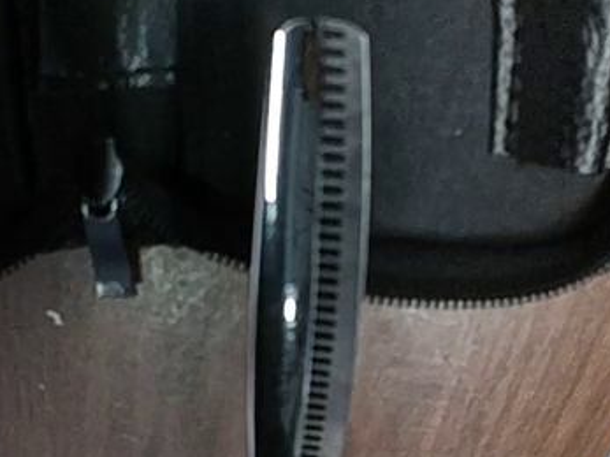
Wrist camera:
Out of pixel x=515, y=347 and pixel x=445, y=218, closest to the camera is pixel x=445, y=218.
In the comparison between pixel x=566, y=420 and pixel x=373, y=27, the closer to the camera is pixel x=373, y=27.
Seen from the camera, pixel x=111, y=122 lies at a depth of 10.1 cm.
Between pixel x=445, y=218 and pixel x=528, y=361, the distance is 5.1 cm.
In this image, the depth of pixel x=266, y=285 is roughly 7.0 cm.
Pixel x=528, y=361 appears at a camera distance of 13.4 cm.
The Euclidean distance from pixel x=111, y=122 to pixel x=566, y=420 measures 13.3 cm.
